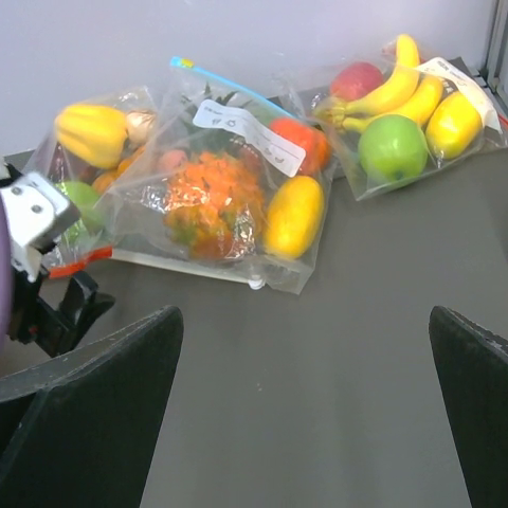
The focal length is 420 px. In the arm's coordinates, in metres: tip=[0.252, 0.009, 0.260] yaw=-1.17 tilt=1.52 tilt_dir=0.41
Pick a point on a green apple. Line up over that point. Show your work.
Green apple: pixel (392, 145)
Where the gripper would land: (358, 458)
Gap right in the image ≈ 0.063 m
Gap up in the image ≈ 0.298 m
Image right, in the arm's axes = (cos(yaw), sin(yaw)) = (cos(-1.17), sin(-1.17)) = (0.390, -0.921)
Image up, in the arm's axes = (-sin(yaw), cos(yaw)) = (0.921, 0.390)
Move = gap right × image right + gap up × image up = 0.063 × (0.390, -0.921) + 0.298 × (0.921, 0.390) = (0.299, 0.058) m
New position = tip + move = (0.252, 0.009) + (0.299, 0.058) = (0.551, 0.067) m
Distance to move = √(0.299² + 0.058²) = 0.305 m
Lined up before moving (within 0.02 m)? 0.305 ≥ 0.02, so no
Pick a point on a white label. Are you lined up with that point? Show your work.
White label: pixel (286, 156)
Where the gripper would land: (358, 458)
Gap right in the image ≈ -0.051 m
Gap up in the image ≈ 0.282 m
Image right, in the arm's axes = (cos(yaw), sin(yaw)) = (cos(-1.17), sin(-1.17)) = (0.390, -0.921)
Image up, in the arm's axes = (-sin(yaw), cos(yaw)) = (0.921, 0.390)
Move = gap right × image right + gap up × image up = -0.051 × (0.390, -0.921) + 0.282 × (0.921, 0.390) = (0.240, 0.157) m
New position = tip + move = (0.252, 0.009) + (0.240, 0.157) = (0.492, 0.166) m
Distance to move = √(0.240² + 0.157²) = 0.287 m
Lined up (within 0.02 m)? 0.287 ≥ 0.02, so no
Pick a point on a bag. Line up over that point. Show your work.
Bag: pixel (224, 193)
Where the gripper would land: (358, 458)
Gap right in the image ≈ -0.101 m
Gap up in the image ≈ 0.207 m
Image right, in the arm's axes = (cos(yaw), sin(yaw)) = (cos(-1.17), sin(-1.17)) = (0.390, -0.921)
Image up, in the arm's axes = (-sin(yaw), cos(yaw)) = (0.921, 0.390)
Move = gap right × image right + gap up × image up = -0.101 × (0.390, -0.921) + 0.207 × (0.921, 0.390) = (0.151, 0.174) m
New position = tip + move = (0.252, 0.009) + (0.151, 0.174) = (0.403, 0.183) m
Distance to move = √(0.151² + 0.174²) = 0.230 m
Lined up before moving (within 0.02 m)? 0.230 ≥ 0.02, so no
